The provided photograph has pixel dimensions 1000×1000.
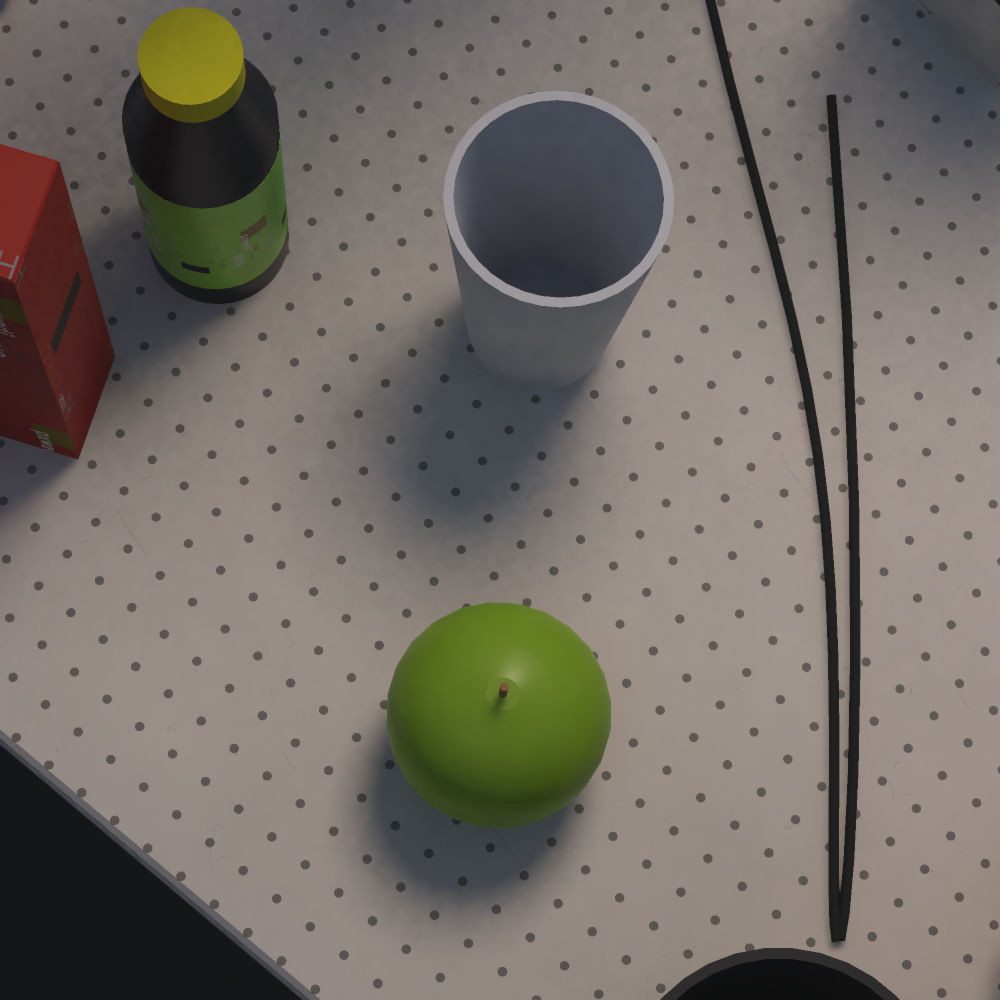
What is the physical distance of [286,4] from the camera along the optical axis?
98.1cm

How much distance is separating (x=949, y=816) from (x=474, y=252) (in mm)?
235

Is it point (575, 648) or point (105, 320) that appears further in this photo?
point (105, 320)

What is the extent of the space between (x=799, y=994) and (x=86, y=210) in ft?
1.143

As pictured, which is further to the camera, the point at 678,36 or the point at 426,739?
the point at 678,36

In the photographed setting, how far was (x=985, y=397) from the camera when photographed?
37.54 inches

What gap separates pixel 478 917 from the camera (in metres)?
0.901

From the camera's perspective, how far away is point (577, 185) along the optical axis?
0.903 metres

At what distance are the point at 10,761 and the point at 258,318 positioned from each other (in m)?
0.900

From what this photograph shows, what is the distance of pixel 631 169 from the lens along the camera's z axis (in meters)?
0.871

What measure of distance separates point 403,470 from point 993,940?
24.1 centimetres

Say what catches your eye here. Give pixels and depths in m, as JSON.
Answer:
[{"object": "cup", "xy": [553, 231], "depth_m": 0.937}]

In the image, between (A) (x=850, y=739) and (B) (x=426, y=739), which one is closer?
(B) (x=426, y=739)

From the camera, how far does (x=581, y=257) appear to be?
94.5 cm

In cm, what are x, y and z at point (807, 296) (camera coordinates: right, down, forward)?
(10.3, -6.8, 96.1)

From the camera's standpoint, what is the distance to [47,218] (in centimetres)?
78.8

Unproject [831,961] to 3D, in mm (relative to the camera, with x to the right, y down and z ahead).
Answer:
(91, 127, 791)

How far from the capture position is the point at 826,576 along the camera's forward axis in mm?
932
